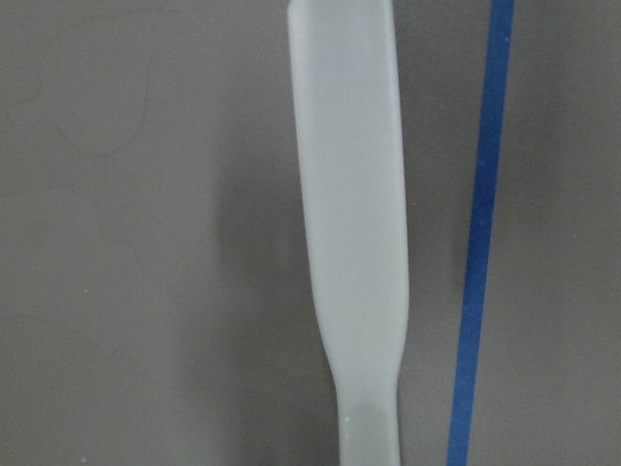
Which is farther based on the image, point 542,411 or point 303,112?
point 542,411

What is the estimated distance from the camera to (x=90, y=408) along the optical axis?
25.8cm

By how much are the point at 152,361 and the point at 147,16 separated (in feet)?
0.594

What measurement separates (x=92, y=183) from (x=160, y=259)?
55 millimetres

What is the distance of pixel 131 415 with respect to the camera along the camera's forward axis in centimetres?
25.5

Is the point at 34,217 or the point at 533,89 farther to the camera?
the point at 34,217

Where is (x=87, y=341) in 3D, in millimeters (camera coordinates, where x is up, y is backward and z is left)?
(-62, -252, 126)

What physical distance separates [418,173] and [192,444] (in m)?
0.193

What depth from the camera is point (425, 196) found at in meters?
0.218

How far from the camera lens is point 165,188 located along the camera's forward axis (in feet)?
0.770

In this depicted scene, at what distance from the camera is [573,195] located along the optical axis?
20.9 cm

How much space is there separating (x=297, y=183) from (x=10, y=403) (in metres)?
0.216

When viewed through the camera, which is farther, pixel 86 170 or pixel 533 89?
pixel 86 170

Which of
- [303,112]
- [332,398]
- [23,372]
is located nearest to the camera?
[303,112]

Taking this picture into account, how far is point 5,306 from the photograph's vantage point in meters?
0.256

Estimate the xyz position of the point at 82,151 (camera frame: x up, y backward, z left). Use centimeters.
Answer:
(4.2, -23.8, 12.1)

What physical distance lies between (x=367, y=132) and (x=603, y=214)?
0.417 feet

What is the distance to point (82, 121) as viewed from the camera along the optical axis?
23.5cm

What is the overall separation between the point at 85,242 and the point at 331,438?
0.170m

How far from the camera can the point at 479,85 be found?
20.8 centimetres

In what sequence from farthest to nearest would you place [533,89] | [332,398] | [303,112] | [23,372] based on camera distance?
[23,372] → [332,398] → [533,89] → [303,112]

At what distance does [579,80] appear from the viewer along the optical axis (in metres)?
0.203

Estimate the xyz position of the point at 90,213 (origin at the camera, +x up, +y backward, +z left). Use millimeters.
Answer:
(10, -242, 119)
